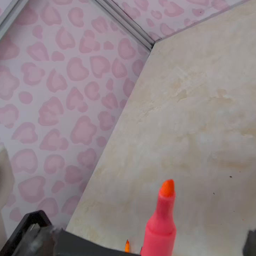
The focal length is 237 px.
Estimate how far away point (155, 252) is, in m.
0.11
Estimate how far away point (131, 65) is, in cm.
86.6
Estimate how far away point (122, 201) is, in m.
0.51
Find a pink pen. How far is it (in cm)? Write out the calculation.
Location: (157, 255)
Opposite edges: (144, 238), (174, 244)
Span in the image = √((174 − 144)² + (244 − 238)²) = 31 px
Actual span ≈ 1.5 cm
Depth = focal length × actual span / span in the image = 237 × 1.5 / 31 = 11.5 cm
